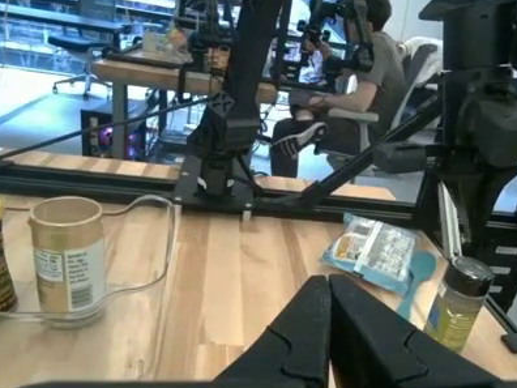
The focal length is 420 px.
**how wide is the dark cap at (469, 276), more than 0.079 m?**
No.

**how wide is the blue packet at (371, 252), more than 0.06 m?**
Yes.

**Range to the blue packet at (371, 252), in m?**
Estimated at 0.559 m.

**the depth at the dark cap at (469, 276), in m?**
Maybe 0.411 m.

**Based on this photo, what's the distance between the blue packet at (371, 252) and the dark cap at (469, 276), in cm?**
16.4 cm or so.

